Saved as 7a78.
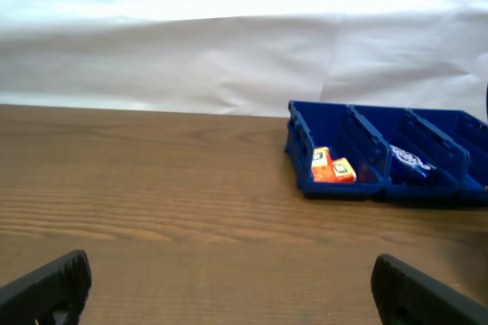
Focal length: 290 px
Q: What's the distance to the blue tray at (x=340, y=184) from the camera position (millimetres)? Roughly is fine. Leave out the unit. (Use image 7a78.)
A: 375
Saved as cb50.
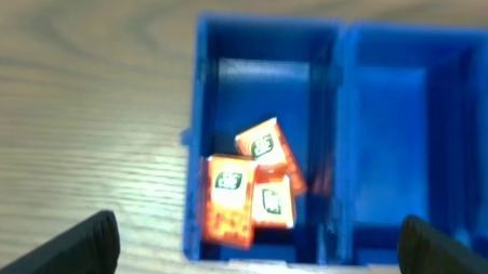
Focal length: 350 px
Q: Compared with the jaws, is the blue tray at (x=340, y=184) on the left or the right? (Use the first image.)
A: right
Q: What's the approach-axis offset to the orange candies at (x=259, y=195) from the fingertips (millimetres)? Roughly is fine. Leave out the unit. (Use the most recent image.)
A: 133
